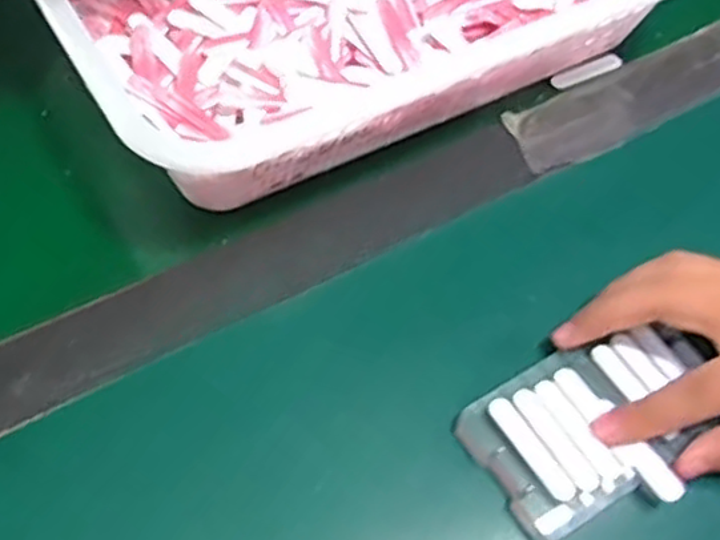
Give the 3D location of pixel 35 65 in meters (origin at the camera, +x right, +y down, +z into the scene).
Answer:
(-0.188, -0.118, 0.460)

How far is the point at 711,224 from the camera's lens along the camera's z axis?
47.4cm

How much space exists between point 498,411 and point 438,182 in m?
0.137

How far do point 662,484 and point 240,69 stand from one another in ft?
0.920

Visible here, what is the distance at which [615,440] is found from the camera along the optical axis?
14.60 inches

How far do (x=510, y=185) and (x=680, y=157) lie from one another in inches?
4.07

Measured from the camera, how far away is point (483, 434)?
0.374 metres

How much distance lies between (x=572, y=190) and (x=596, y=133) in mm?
43

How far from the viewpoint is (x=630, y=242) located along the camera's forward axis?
45.8 cm

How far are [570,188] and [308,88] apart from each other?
15.6 cm

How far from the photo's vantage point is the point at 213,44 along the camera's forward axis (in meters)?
0.427

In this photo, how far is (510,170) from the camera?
0.465 m

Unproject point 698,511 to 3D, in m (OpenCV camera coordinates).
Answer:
(0.149, 0.107, 0.375)

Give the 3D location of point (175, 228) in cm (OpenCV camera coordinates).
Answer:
(-9.8, -2.2, 42.3)

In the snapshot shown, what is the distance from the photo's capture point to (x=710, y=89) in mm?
513

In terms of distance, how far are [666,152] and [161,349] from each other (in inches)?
11.92

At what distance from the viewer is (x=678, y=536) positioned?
36.9 centimetres

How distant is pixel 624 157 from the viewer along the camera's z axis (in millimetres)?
475
